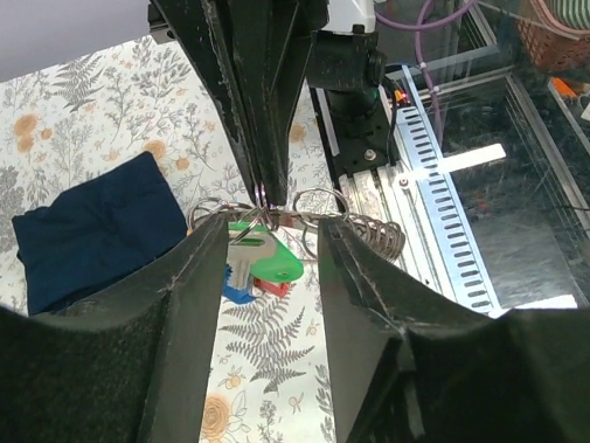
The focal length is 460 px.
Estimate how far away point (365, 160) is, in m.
0.568
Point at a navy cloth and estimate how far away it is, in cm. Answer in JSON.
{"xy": [112, 223], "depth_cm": 58.4}
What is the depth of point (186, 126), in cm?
67.2
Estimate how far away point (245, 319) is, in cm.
52.0
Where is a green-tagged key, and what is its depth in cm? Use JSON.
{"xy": [271, 267], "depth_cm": 18.8}
